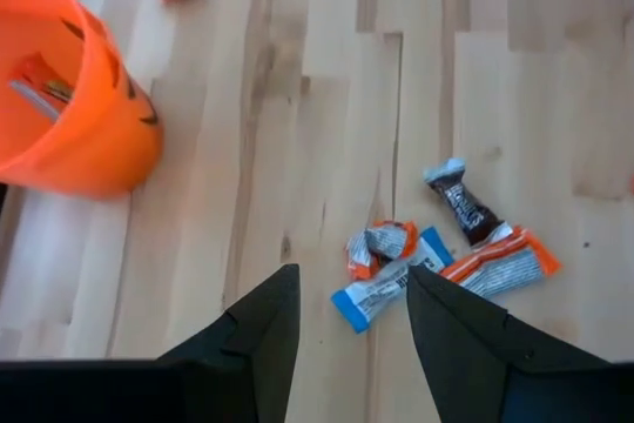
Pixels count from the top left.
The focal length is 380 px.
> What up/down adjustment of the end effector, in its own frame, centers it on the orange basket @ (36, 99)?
The up/down move of the end effector in its own frame that lines it up with the orange basket @ (36, 99) is 4.0 cm up.
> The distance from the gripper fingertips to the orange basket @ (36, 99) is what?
The fingertips are 32.4 cm from the orange basket @ (36, 99).
